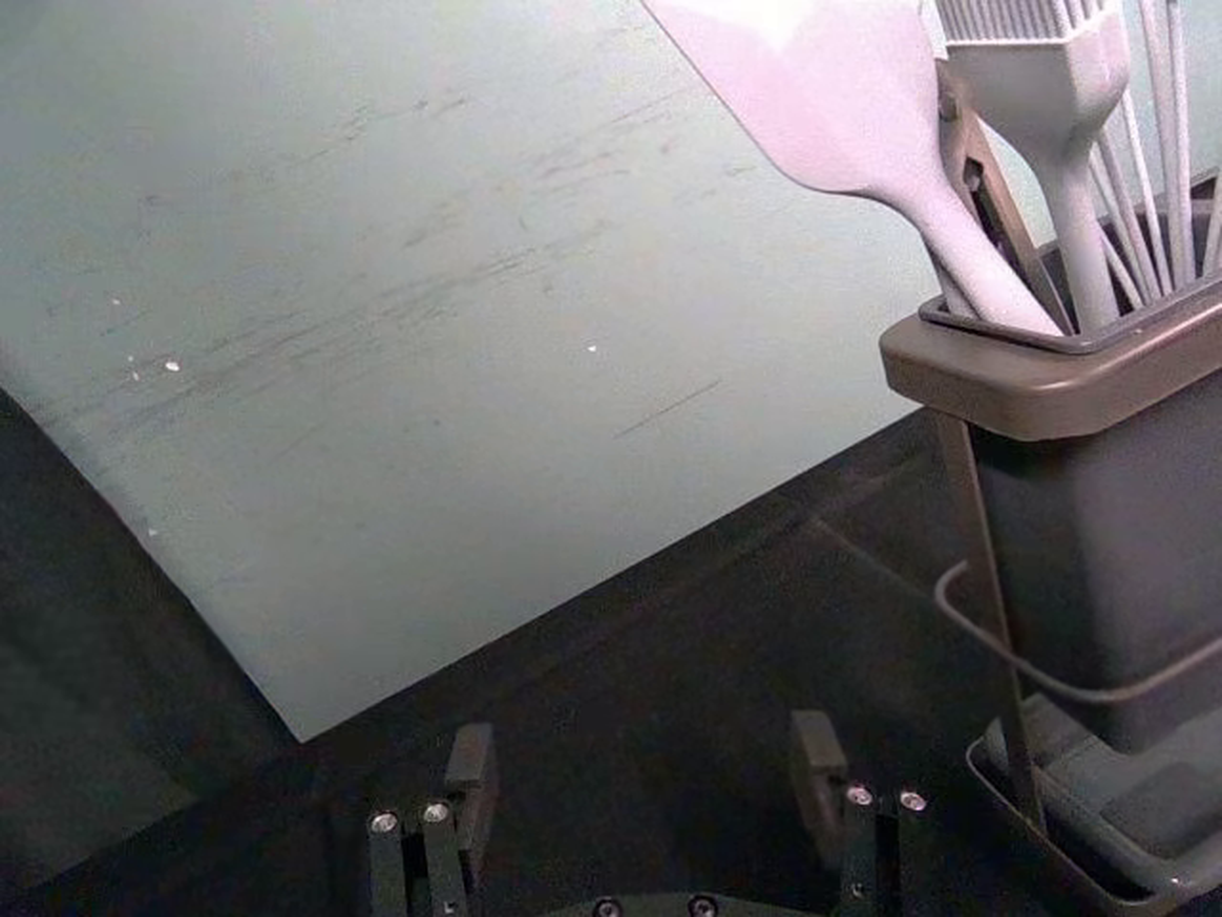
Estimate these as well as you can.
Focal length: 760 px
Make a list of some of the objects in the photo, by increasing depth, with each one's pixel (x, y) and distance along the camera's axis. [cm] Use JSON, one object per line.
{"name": "white basting brush", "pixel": [1045, 75], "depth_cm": 14.8}
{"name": "black utensil holder", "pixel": [1098, 459], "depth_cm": 17.7}

